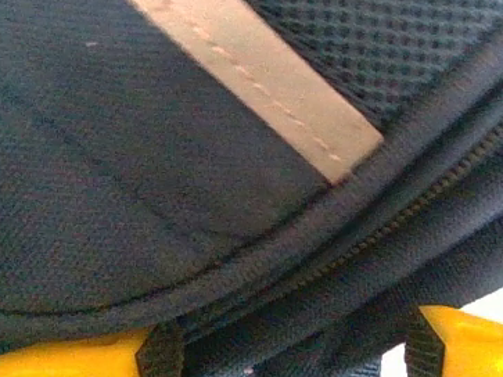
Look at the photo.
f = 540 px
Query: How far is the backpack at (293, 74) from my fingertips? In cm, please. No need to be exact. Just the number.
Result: 5
